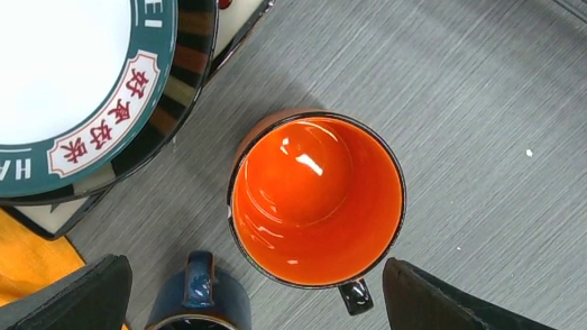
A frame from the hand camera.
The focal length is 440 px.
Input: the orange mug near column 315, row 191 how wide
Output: 8.7cm
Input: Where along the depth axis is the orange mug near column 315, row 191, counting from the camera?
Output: 29.3cm
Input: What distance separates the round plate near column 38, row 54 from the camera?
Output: 23.9cm
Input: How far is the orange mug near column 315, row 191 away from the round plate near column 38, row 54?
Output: 18.2cm
